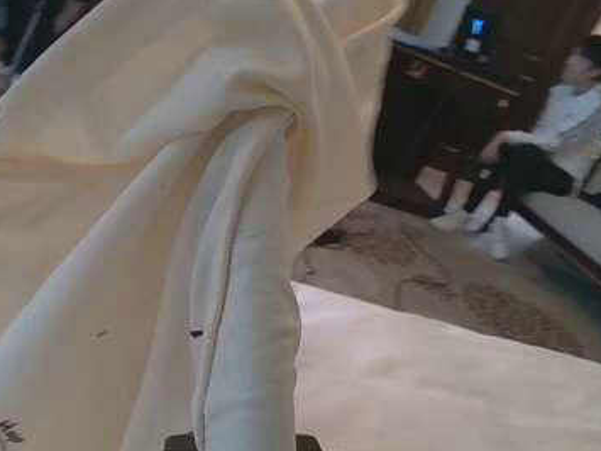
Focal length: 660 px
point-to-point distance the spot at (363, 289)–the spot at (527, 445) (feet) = 6.3
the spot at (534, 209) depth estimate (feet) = 12.4
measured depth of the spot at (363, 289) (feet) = 8.8
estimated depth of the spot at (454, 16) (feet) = 15.9
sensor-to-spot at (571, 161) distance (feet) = 12.7
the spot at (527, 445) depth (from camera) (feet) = 2.5
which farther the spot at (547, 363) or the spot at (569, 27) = spot at (569, 27)
